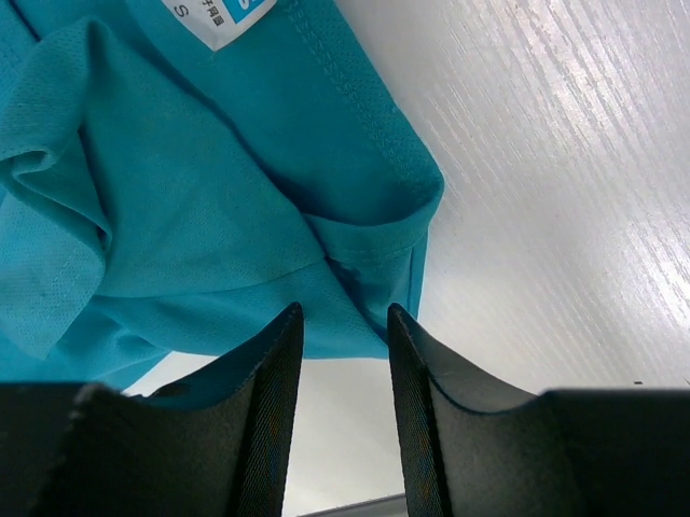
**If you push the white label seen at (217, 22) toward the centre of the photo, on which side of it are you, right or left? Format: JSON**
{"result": "left"}

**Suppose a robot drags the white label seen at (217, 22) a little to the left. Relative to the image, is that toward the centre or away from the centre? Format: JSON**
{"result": "away from the centre"}

